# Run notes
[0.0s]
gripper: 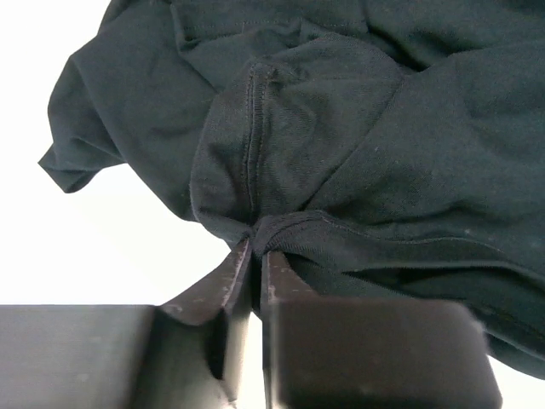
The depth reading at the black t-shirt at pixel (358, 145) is 140 millimeters.
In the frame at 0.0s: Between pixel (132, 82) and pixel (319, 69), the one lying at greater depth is pixel (132, 82).
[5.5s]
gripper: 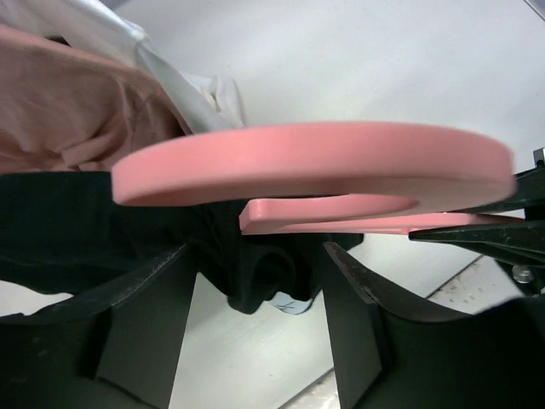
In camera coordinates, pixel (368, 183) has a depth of 65 millimeters.
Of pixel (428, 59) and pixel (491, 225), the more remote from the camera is pixel (428, 59).
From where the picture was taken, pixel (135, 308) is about 86 millimeters away.
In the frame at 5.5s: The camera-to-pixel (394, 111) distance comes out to 536 millimeters.
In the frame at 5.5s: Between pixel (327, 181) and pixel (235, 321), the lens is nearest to pixel (327, 181).
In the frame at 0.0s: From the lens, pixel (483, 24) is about 156 millimeters away.
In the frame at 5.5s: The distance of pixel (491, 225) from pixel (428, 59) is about 477 millimeters.
